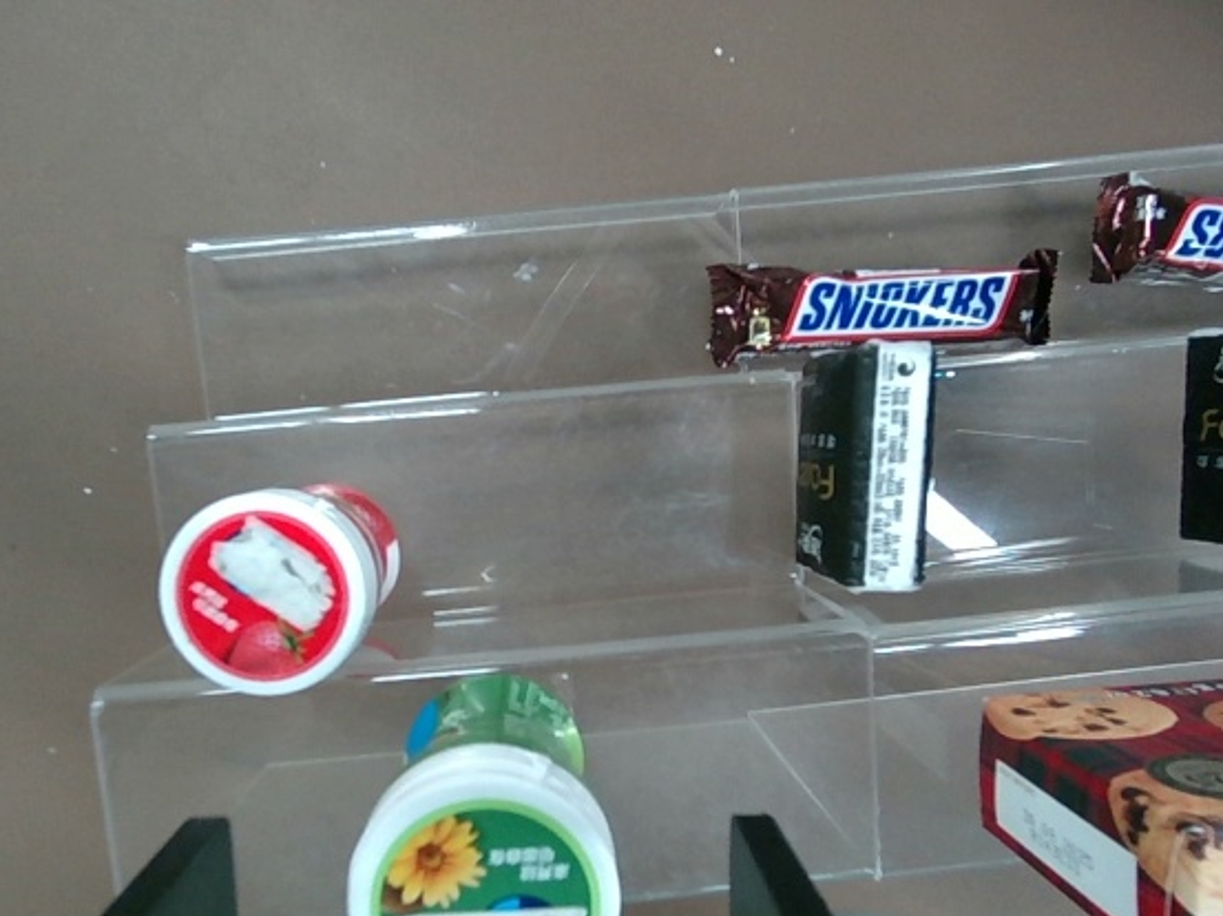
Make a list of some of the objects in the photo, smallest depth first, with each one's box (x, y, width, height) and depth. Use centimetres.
black box: [796, 341, 139, 250]; 25.6 cm
Snickers candy bar: [708, 248, 349, 119]; 35.2 cm

